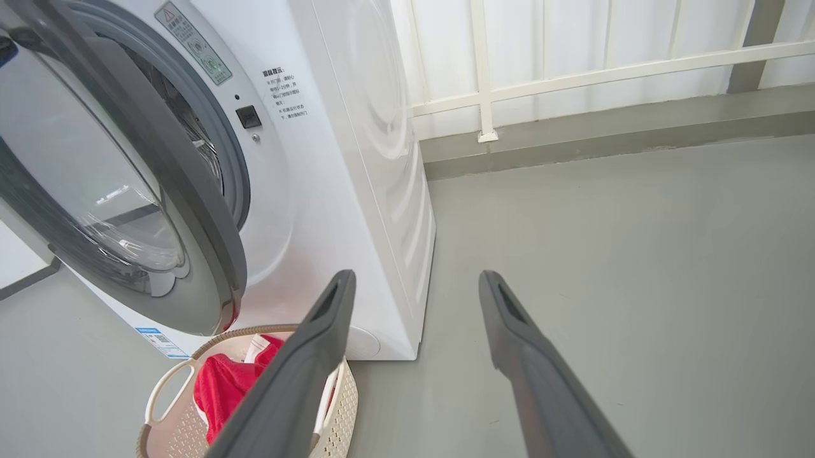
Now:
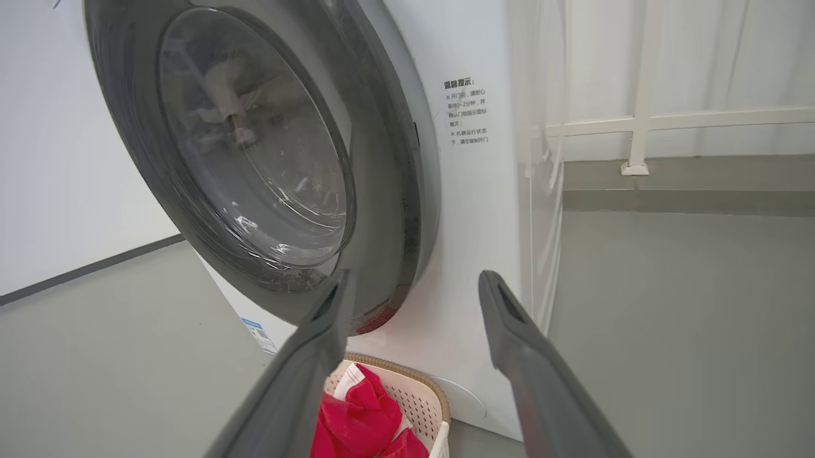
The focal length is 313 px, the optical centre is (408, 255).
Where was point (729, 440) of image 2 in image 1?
[558, 320]
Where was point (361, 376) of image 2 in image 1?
[267, 343]
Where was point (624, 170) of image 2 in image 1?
[479, 139]
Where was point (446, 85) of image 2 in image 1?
[264, 74]
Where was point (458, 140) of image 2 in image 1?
[286, 115]
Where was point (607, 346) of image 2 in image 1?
[475, 278]
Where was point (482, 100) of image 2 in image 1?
[294, 83]
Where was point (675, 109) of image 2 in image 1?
[510, 82]
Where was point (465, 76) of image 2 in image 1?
[276, 65]
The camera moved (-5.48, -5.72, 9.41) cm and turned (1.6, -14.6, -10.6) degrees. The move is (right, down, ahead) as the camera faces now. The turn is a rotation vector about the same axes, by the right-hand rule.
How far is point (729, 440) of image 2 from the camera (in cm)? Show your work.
Match in image 1: (558, 320)
Lens distortion: too large to triangulate
Depth by eye ≈ 42.0 cm
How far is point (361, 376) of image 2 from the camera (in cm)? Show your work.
Match in image 1: (267, 343)
Lens distortion: small
Corrected for the turn = (267, 343) rotated by (-1.6, 14.6, 10.6) degrees = (341, 326)
Shift in y = 326 - 376 = -50 px
Pixels from centre = 326 - 255 = 71 px
Depth = (focal length * move down - pixels from centre * move ahead) / shift = (313 * (-5.72) - 71 * 9.41) / (-50) = (-1790.36 - 668.11) / (-50) = -2458.47 / (-50) = 49.2 cm
